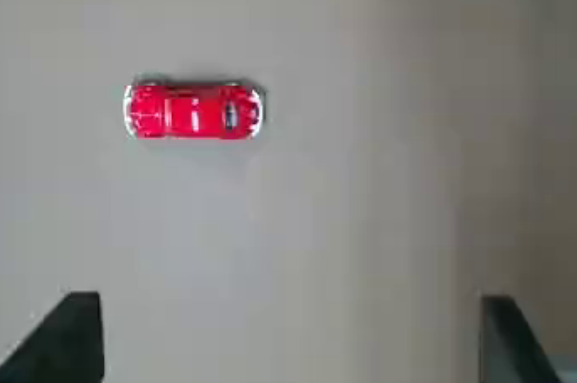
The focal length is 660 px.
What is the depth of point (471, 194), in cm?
57.6
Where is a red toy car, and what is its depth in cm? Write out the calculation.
Position in the image: (164, 110)
Opposite edges: (124, 109), (262, 112)
Size in the image = sqrt((262 - 124)^2 + (112 - 109)^2) = 138 px
Real size: about 11.6 cm
Depth = focal length * real size / size in the image = 660 * 11.6 / 138 = 55.5 cm
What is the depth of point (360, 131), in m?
0.57
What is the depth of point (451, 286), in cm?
59.1
